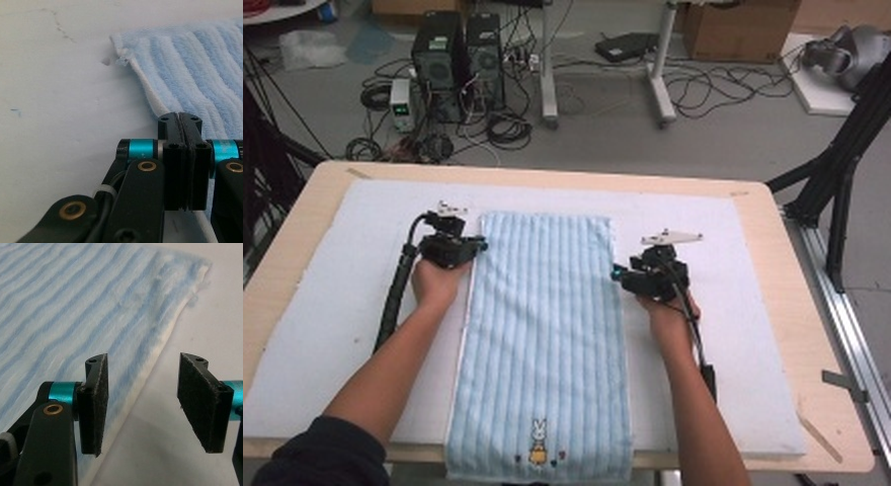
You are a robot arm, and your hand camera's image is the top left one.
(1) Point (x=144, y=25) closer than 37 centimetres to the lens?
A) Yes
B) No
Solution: A
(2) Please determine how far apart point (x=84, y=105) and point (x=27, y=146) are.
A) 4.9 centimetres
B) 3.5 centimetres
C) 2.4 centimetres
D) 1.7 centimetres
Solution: B
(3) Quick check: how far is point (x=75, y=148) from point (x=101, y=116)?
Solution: 2.2 centimetres
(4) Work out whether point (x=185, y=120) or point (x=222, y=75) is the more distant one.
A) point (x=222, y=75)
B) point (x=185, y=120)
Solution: A
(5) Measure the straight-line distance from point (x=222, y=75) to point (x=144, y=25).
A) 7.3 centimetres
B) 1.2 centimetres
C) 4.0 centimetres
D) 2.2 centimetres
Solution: A
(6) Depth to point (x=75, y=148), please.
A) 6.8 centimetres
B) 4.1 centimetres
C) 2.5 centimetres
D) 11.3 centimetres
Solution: D
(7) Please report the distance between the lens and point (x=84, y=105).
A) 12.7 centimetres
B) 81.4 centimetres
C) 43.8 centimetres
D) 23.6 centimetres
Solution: A
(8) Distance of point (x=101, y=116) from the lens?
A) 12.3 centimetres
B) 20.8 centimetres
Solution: A
